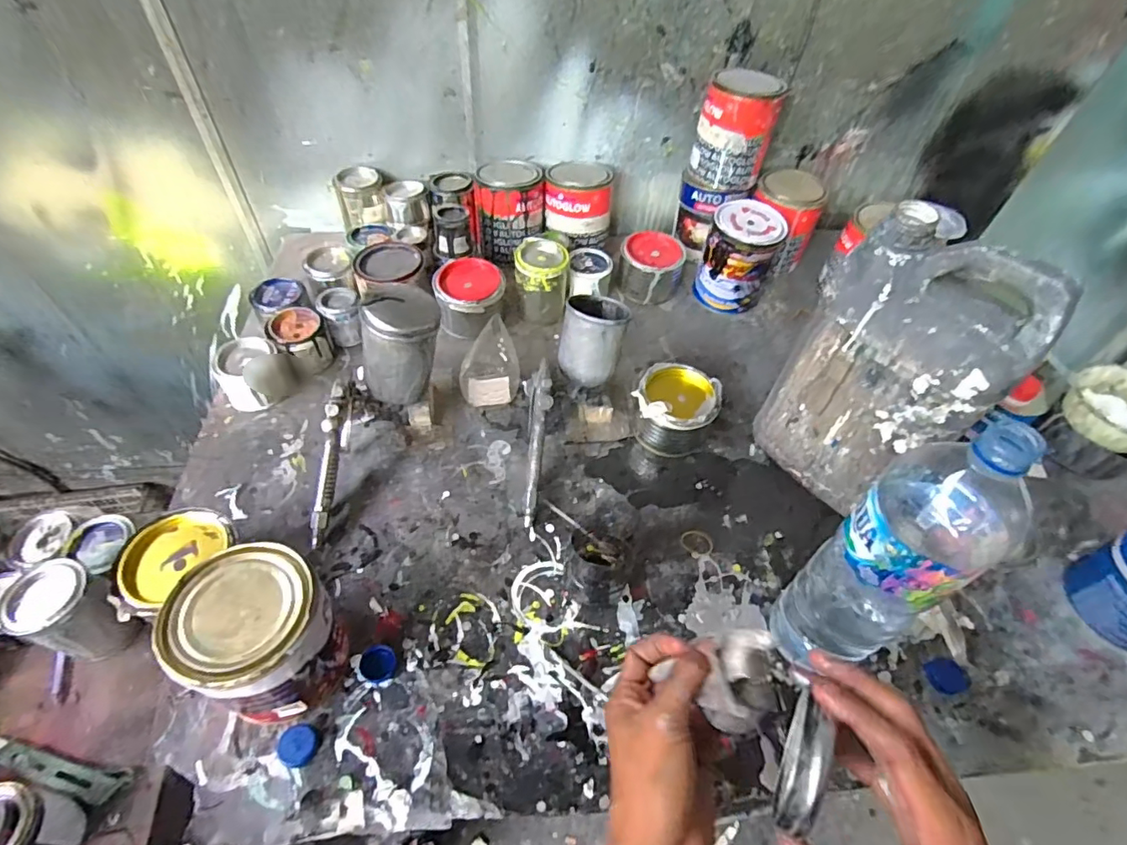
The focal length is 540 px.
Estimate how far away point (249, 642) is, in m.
0.398
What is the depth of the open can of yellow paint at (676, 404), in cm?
68.3
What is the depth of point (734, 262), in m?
0.774
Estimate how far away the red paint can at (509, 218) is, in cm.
87.0
